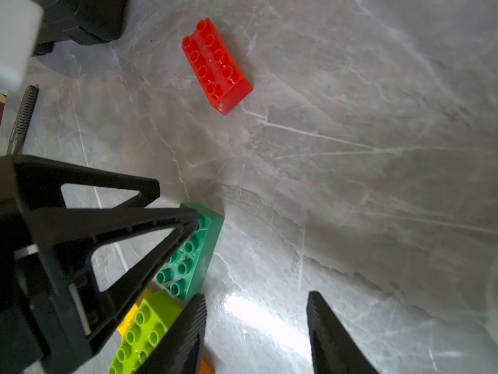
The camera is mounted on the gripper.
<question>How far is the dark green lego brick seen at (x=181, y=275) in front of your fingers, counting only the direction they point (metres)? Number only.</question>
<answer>0.051</answer>
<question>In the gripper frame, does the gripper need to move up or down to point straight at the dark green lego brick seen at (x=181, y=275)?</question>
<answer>down</answer>
